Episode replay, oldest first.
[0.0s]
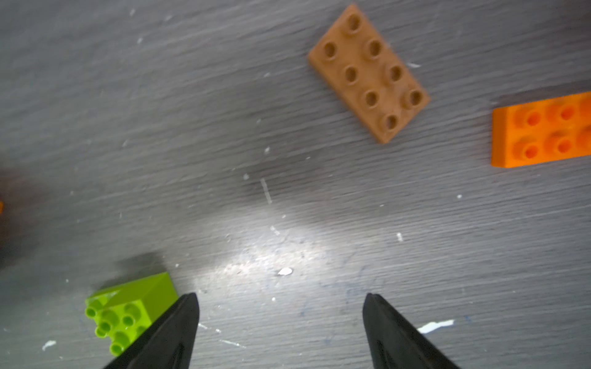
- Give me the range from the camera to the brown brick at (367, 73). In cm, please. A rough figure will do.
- around 11 centimetres
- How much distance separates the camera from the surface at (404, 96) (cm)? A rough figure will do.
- around 11 centimetres
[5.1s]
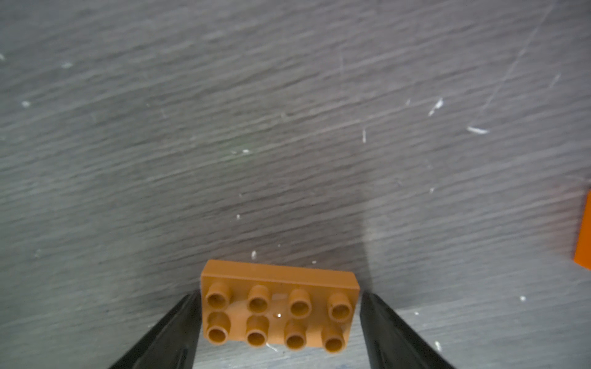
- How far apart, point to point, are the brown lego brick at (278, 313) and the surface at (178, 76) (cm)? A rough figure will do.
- around 9 centimetres
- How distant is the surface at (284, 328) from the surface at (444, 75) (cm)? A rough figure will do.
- around 10 centimetres
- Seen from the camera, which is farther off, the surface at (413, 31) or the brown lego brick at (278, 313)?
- the brown lego brick at (278, 313)
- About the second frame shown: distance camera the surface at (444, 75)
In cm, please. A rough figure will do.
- around 7 centimetres
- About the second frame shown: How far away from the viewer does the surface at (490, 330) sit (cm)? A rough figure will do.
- around 9 centimetres
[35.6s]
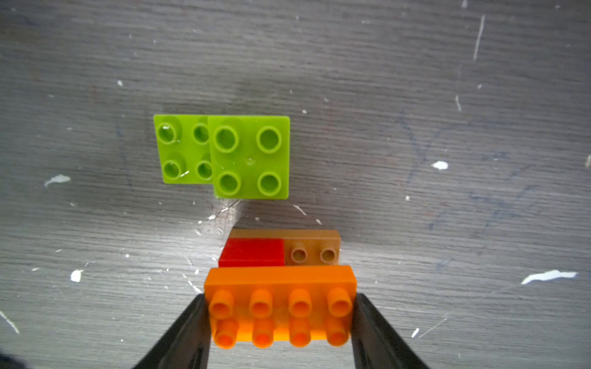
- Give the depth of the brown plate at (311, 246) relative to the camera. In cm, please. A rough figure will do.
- around 11 centimetres
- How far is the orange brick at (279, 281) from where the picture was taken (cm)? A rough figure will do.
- around 8 centimetres
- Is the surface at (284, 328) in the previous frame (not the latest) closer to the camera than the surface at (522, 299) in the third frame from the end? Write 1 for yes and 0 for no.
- 1
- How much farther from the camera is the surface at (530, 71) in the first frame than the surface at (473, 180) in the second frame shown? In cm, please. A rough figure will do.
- 3 centimetres
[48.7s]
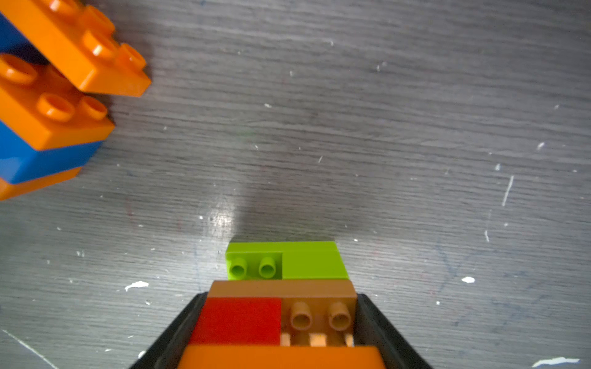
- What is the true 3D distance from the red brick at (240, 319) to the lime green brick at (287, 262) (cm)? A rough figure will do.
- around 3 centimetres
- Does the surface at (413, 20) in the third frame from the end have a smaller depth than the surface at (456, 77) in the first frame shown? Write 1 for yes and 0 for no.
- 1
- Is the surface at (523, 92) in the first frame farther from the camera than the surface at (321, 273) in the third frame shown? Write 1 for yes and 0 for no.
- 1
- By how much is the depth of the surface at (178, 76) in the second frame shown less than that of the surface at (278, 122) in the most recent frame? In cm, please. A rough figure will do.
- 3 centimetres
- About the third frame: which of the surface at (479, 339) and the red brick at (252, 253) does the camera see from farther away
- the surface at (479, 339)
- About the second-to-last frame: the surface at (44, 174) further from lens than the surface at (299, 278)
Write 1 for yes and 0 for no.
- 1
